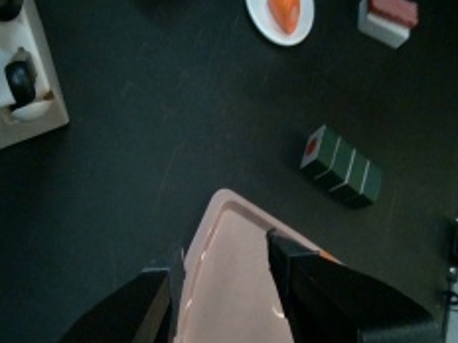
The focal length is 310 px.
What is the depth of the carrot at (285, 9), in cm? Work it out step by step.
Actual span ≈ 3.6 cm
Edge pixels: (271, 9), (299, 9)
Span in pixels = 299 − 271 = 28 px
Depth = focal length × actual span / span in pixels = 310 × 3.6 / 28 = 39.9 cm
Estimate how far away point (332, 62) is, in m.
0.415
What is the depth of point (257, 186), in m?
0.369
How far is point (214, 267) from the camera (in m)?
0.345
